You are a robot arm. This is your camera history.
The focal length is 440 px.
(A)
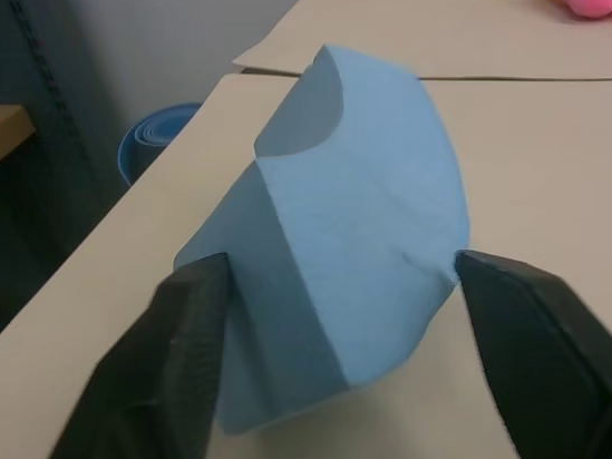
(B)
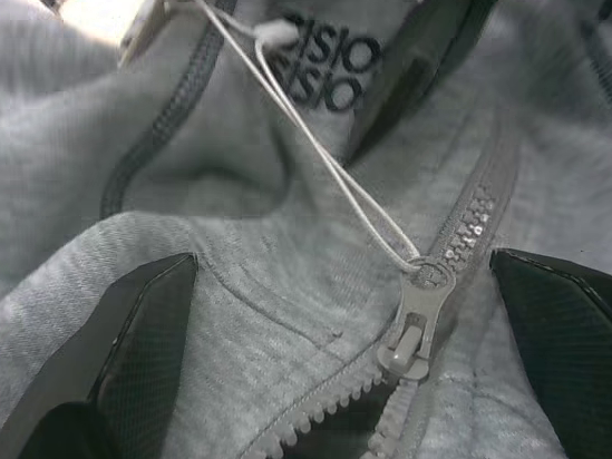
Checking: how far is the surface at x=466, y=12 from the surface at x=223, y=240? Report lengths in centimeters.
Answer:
8.2 centimetres.
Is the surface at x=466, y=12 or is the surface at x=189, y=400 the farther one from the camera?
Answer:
The surface at x=466, y=12.
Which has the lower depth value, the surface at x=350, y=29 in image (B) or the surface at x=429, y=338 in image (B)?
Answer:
The surface at x=429, y=338 in image (B).
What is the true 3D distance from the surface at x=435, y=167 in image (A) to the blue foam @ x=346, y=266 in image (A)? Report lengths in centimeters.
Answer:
5.0 centimetres.
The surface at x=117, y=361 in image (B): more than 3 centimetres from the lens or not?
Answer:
Yes.
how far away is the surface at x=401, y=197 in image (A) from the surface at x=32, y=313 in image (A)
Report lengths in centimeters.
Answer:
13.3 centimetres.
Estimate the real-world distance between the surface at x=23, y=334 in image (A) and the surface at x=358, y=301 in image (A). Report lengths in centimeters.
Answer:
12.3 centimetres.
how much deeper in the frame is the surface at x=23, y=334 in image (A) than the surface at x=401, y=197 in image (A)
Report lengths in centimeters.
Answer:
4.0 centimetres.
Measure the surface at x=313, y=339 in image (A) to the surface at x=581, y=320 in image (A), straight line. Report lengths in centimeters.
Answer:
4.4 centimetres.
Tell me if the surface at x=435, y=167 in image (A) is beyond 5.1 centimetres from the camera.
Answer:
Yes.
